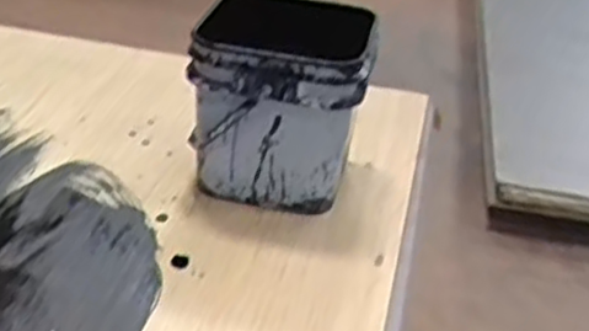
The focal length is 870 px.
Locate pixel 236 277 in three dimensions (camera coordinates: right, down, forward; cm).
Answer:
(-6.2, 12.0, 93.5)

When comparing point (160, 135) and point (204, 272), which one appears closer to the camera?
point (204, 272)

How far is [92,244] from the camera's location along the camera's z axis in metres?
0.948

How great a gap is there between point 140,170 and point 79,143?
107mm

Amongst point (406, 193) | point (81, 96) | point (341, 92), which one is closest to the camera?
point (341, 92)

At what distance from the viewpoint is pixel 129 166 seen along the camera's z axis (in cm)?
111.6

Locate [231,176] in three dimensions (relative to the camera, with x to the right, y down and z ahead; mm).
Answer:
(-76, 13, 1051)

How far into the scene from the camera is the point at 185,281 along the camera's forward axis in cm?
91.7

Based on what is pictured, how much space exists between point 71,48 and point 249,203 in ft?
1.666

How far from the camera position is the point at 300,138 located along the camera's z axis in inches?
39.45

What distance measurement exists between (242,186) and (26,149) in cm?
28.9

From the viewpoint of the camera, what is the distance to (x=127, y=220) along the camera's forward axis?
38.98 inches

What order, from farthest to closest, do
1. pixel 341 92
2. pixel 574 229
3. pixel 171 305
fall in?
pixel 574 229
pixel 341 92
pixel 171 305

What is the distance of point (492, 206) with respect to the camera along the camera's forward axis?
8.958ft

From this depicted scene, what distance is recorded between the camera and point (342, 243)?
1049mm

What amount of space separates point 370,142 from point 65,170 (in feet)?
1.306

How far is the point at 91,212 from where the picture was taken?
1011 millimetres

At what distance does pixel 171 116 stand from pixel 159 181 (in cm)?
13.0

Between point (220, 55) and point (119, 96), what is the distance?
350mm

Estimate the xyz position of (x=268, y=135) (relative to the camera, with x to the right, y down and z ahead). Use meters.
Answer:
(-0.030, -0.034, 1.005)

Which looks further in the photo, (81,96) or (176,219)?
(81,96)

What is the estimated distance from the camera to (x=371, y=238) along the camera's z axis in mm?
1053
